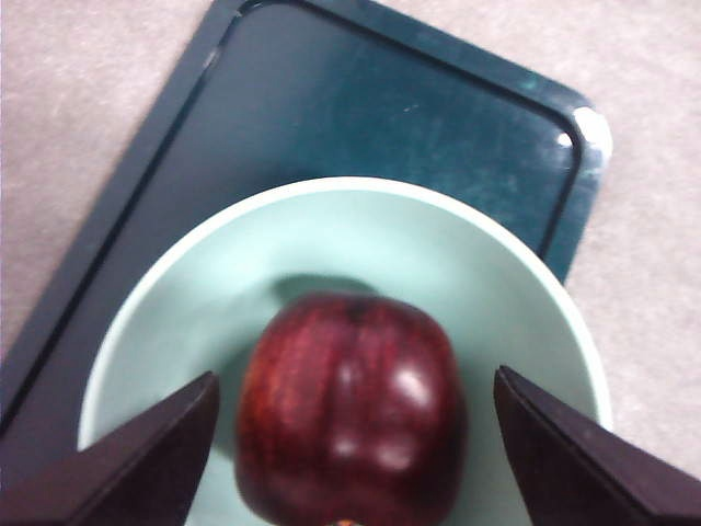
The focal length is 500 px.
how far to strafe and how far to raise or lower to aim at the pale green bowl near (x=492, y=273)

right: 3.7cm, up: 1.9cm

What's the left-right separation from the fingertips to the plum?

left: 0.3cm

Please state the horizontal and vertical adjustment that aligns the gripper's axis with the dark tray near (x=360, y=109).

left: 0.0cm, up: 5.9cm

Determine the axial distance between the fingertips and the pale green bowl.

2.7cm

how far up or down should you move the gripper, in its own frame, to line up on the plum?

down: 0.5cm

Teleop check — nudging the hand 7.3cm forward, would it still be short of the dark tray? Answer yes or no.

yes

